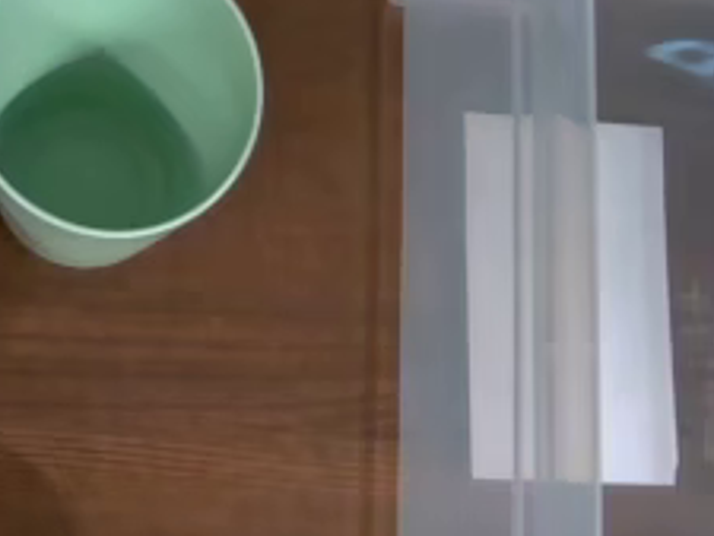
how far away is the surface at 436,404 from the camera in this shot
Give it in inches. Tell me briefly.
Somewhere near 13.9in.
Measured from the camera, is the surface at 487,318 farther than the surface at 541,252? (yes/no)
Yes
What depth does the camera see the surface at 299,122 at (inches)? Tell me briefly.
Somewhere near 14.2in.
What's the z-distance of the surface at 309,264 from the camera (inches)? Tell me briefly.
Roughly 13.8in.
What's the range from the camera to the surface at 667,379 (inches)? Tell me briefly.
That's 15.0in.
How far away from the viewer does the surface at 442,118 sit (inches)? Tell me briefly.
Estimated at 14.9in.
